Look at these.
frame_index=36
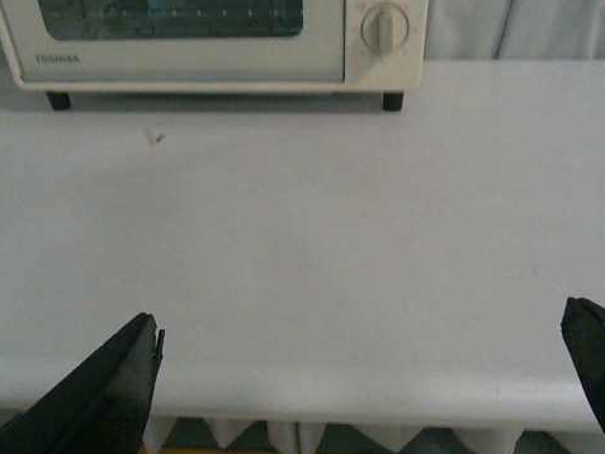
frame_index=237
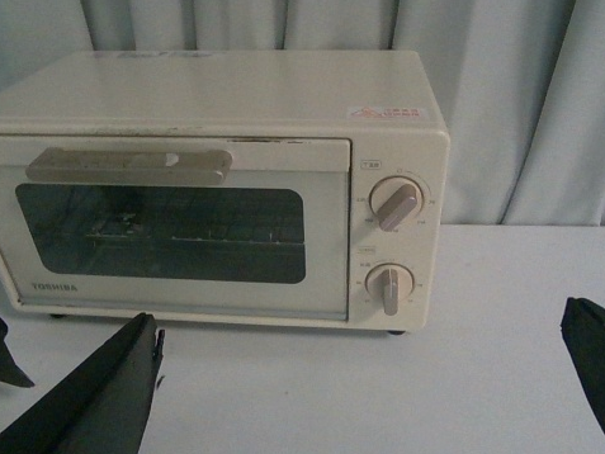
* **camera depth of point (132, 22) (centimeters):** 49
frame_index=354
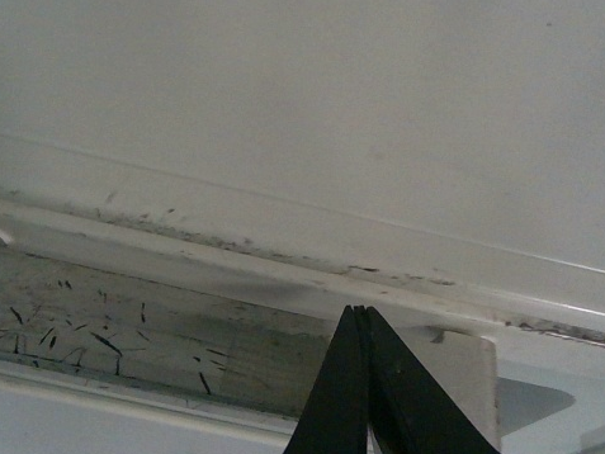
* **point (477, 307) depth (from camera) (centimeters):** 11
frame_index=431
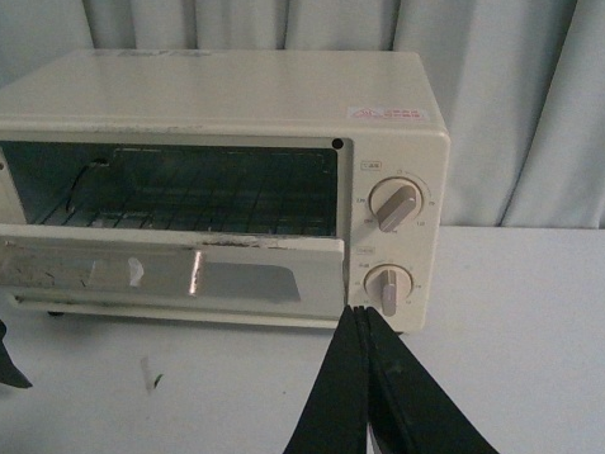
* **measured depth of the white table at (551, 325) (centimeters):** 47
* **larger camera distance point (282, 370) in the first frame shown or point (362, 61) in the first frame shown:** point (362, 61) in the first frame shown
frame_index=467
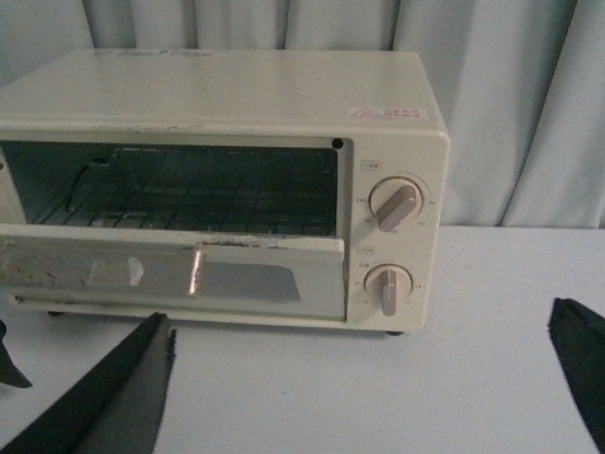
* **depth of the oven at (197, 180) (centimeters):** 57
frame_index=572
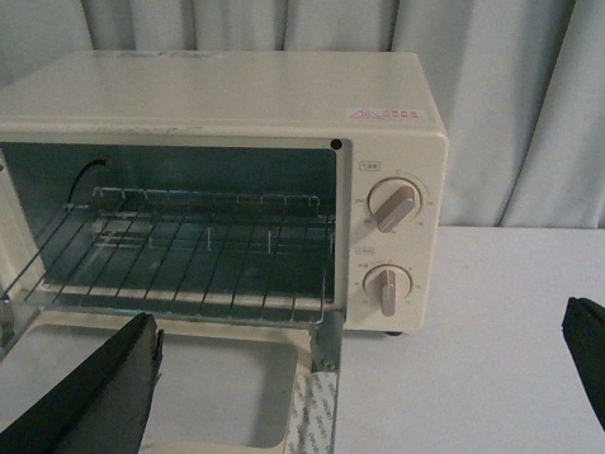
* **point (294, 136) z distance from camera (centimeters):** 33
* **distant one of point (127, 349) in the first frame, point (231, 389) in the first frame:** point (231, 389) in the first frame
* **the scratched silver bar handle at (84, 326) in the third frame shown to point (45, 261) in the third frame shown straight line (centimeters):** 2
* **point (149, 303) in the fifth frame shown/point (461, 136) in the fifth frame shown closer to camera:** point (149, 303) in the fifth frame shown
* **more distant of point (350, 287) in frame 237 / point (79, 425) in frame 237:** point (350, 287) in frame 237
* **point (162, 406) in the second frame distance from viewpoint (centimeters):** 40
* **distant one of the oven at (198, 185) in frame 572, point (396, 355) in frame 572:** oven at (198, 185) in frame 572
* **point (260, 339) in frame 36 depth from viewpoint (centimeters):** 28
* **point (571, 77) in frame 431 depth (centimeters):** 47
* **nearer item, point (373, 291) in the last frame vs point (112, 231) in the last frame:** point (373, 291) in the last frame
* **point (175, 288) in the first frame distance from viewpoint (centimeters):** 31
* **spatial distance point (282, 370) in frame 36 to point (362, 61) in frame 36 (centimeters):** 30
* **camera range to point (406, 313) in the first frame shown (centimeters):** 29
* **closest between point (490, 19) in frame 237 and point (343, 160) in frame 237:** point (343, 160) in frame 237
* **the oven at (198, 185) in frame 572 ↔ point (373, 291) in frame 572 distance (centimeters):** 25
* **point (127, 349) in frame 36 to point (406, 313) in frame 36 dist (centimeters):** 22
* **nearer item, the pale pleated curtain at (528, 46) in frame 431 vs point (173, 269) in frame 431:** point (173, 269) in frame 431
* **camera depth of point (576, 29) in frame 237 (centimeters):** 45
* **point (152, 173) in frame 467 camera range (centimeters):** 57
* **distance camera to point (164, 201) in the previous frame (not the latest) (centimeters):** 56
